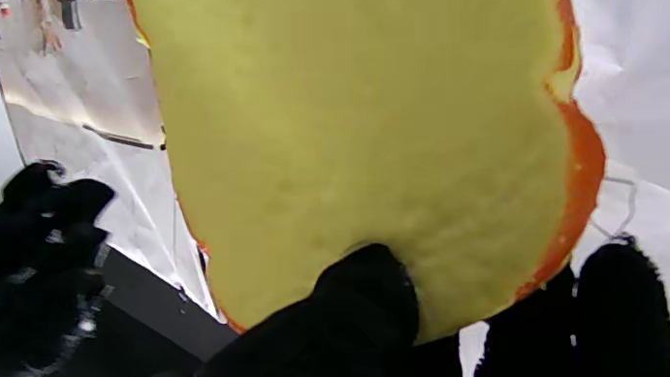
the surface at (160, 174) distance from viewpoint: 170 centimeters
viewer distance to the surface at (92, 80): 195 centimeters
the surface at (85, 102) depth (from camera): 205 centimeters
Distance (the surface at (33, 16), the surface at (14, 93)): 68 centimeters
